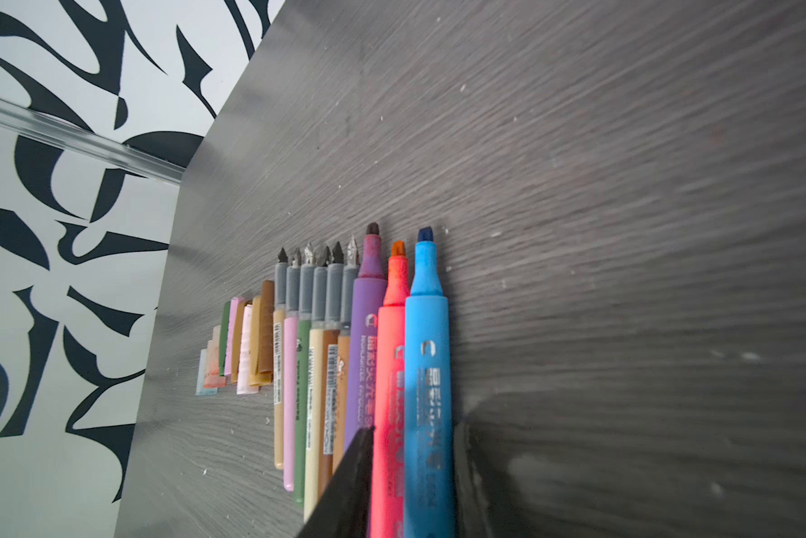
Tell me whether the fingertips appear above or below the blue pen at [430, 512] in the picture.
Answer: In the picture, the fingertips are above the blue pen at [430, 512].
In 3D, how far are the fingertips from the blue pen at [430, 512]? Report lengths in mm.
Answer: Looks like 17 millimetres.
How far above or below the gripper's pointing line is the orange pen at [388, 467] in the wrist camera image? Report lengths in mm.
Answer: About 10 millimetres down.
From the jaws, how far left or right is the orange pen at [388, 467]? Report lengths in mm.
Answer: Probably 8 millimetres to the left.
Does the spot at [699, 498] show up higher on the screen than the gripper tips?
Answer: No.
